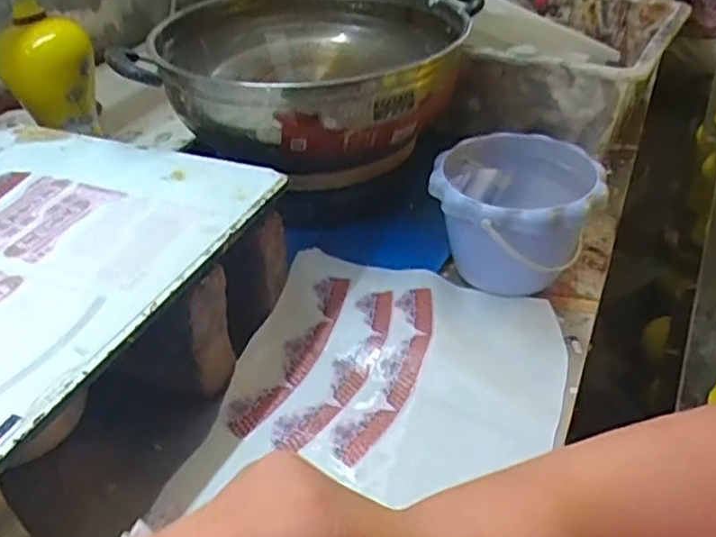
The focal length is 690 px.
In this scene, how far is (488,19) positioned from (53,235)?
0.65 meters

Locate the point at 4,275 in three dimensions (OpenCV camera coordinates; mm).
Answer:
(-265, 5, 516)

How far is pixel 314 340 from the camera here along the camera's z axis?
637mm

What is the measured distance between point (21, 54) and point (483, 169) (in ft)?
1.70

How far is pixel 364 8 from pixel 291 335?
0.46 meters

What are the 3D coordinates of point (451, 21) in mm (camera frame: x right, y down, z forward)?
(109, -287, 801)

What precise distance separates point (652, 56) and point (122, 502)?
29.11 inches

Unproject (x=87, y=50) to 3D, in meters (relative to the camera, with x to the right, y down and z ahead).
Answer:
(-0.307, -0.247, 0.781)

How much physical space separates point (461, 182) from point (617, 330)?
80.2cm

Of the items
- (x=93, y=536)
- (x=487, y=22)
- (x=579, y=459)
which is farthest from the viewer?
(x=487, y=22)

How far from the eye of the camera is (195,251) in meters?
0.54

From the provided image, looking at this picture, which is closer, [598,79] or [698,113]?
[598,79]

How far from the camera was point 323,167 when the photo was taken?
2.296 ft

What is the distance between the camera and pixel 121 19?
1304 mm

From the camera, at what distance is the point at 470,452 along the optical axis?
1.787ft

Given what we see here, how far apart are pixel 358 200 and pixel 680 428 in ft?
1.66

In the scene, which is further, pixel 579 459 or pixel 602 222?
pixel 602 222

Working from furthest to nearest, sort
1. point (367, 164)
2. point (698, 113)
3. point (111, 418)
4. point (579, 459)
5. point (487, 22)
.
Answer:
1. point (698, 113)
2. point (487, 22)
3. point (367, 164)
4. point (111, 418)
5. point (579, 459)

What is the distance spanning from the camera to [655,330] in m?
1.25

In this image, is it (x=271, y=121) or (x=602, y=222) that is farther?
(x=602, y=222)

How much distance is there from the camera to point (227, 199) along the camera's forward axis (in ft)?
1.92

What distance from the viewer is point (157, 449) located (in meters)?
0.54

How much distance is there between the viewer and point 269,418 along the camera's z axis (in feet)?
1.86
